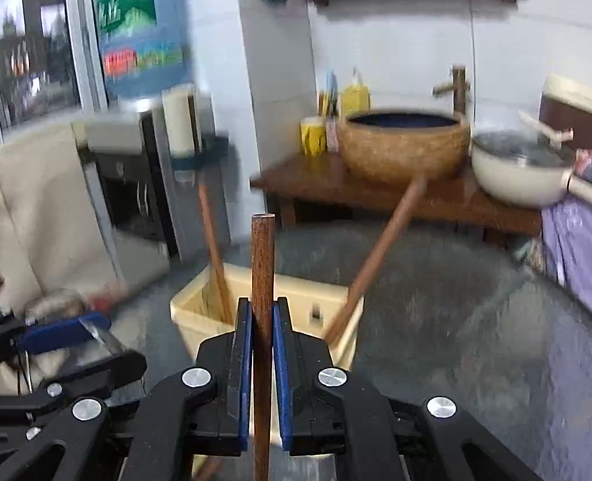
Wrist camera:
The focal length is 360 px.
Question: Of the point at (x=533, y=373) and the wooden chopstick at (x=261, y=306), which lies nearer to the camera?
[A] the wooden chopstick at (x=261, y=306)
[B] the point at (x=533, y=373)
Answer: A

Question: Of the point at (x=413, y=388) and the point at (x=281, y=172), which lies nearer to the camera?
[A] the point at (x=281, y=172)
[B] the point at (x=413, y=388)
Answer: B

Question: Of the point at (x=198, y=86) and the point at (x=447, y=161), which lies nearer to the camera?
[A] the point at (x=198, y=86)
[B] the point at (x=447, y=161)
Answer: B

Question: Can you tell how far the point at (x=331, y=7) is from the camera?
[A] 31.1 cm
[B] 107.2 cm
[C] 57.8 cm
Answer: B

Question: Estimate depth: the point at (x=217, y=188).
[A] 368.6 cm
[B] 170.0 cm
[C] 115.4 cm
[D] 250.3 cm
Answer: C

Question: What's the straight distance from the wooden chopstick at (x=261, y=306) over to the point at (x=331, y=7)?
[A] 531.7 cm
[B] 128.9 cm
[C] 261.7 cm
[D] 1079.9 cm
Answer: B

